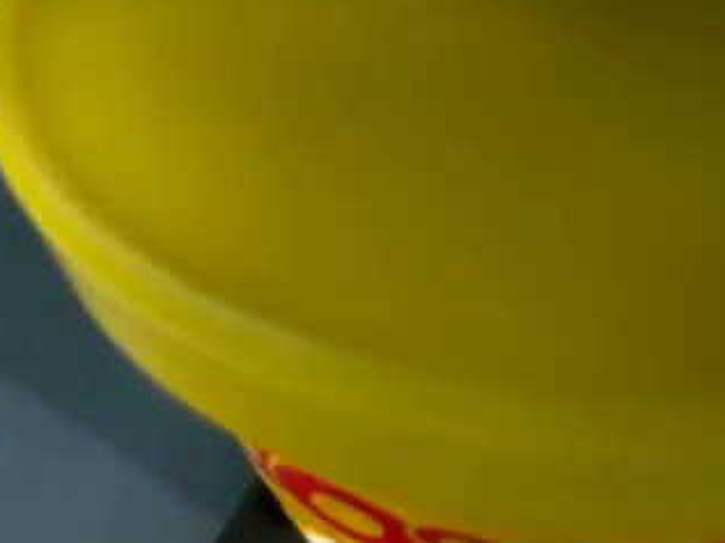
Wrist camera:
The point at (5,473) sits 12.0 inches from the camera.
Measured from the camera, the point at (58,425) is 12.5 inches away.
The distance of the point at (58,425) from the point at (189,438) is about 2.1 inches.
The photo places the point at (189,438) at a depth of 12.0 inches.
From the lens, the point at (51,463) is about 12.0 inches away.
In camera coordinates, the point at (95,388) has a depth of 12.8 inches.
